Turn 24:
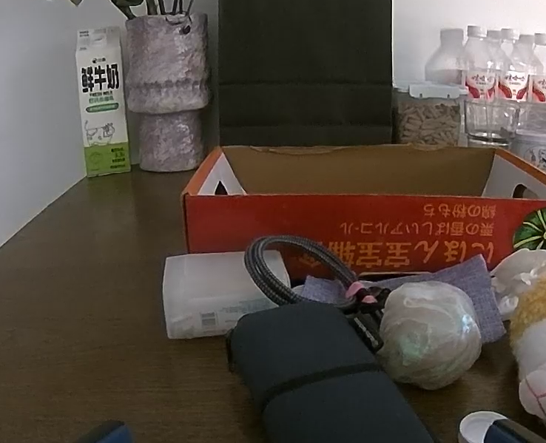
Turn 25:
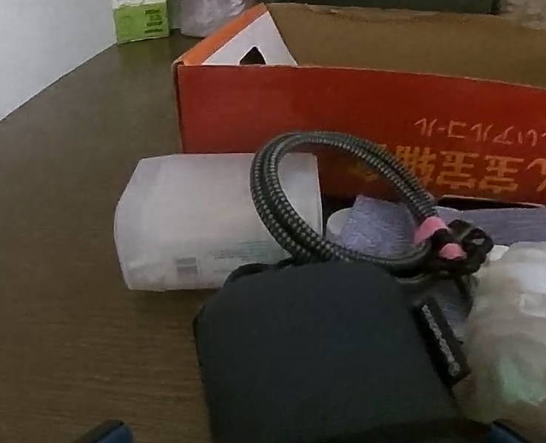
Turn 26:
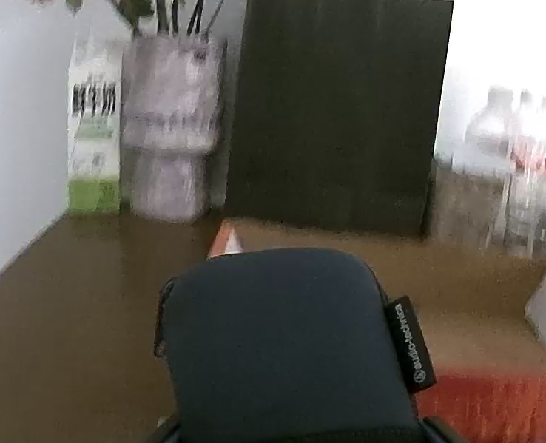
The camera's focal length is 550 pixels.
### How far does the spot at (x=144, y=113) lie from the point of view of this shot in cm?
67.6 cm.

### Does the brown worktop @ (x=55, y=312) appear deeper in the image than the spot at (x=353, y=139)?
Nope.

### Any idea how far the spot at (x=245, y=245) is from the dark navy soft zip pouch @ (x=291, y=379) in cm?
39.4 cm.

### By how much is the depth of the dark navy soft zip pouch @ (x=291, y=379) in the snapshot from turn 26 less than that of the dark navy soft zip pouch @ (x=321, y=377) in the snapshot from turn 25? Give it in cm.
2.1 cm.

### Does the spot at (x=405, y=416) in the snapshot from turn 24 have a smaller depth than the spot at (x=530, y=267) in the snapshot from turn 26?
Yep.

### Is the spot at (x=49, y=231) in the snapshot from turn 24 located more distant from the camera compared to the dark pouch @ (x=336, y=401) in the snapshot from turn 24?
Yep.

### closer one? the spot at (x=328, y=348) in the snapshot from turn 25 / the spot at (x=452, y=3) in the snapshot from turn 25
The spot at (x=328, y=348) in the snapshot from turn 25.

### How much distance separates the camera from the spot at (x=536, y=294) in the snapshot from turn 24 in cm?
29.6 cm.

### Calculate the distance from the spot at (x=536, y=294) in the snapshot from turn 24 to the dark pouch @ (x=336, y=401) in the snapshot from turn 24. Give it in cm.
13.9 cm.

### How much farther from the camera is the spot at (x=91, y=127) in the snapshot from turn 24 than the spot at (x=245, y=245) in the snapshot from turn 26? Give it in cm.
31.4 cm.

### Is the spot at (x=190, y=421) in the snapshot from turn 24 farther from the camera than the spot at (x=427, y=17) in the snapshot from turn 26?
Nope.

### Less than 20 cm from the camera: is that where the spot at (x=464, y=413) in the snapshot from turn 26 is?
Nope.

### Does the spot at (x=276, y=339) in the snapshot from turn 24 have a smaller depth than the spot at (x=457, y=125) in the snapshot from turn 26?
Yep.

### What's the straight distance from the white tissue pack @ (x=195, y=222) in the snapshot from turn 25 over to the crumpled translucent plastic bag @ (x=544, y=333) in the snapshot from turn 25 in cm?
13.7 cm.

